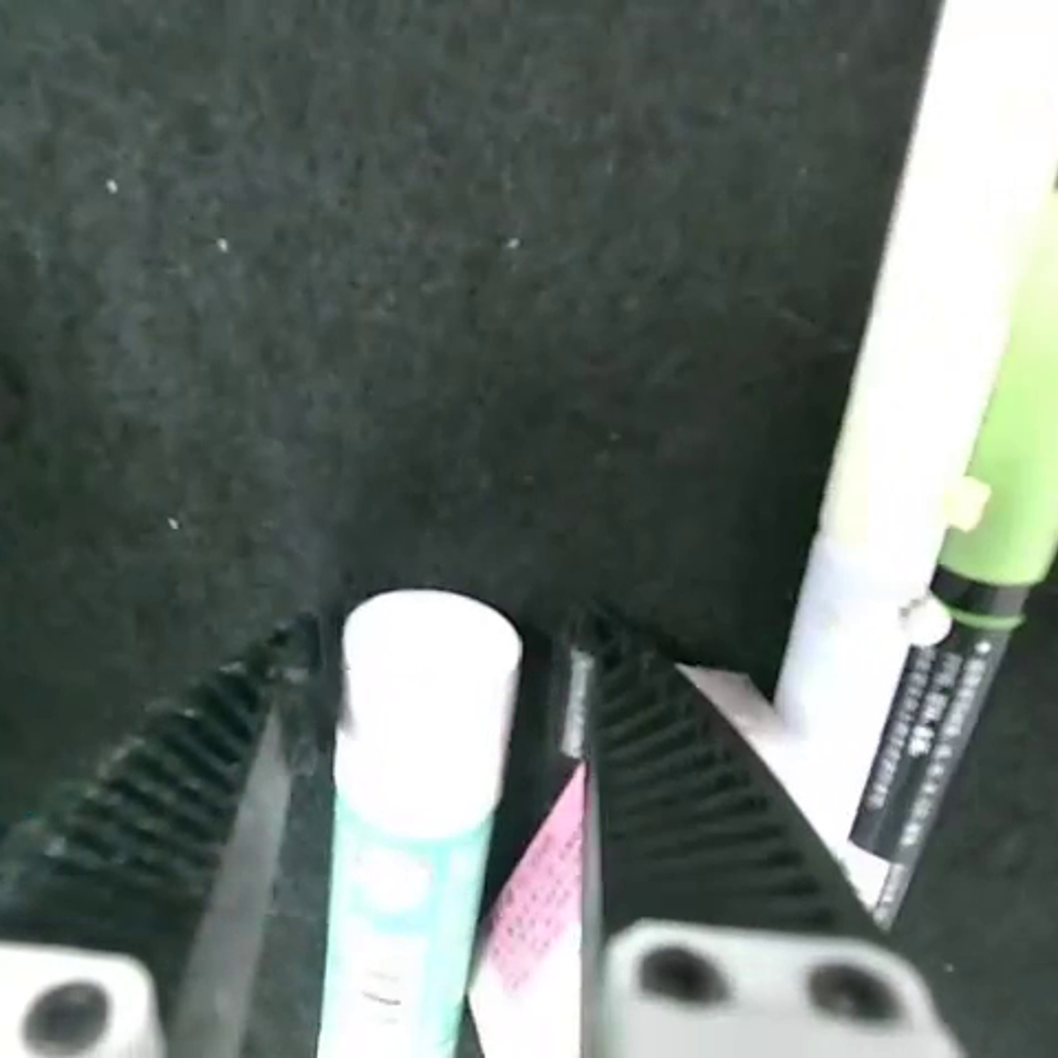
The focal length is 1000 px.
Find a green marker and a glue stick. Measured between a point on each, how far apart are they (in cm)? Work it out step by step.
Green marker: at (1054, 408), depth ≈ 10.0 cm
Glue stick: at (430, 655), depth ≈ 11.3 cm
Offset in the image plane ≈ 6.7 cm
Depth offset = 11.3 − 10.0 = 1.3 cm
Total distance = √(offset in the image plane² + depth offset²) = √(6.7² + 1.3²) = 6.8 cm
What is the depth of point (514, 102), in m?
0.099
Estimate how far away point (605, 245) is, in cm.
10.4
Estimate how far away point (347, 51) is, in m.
0.098
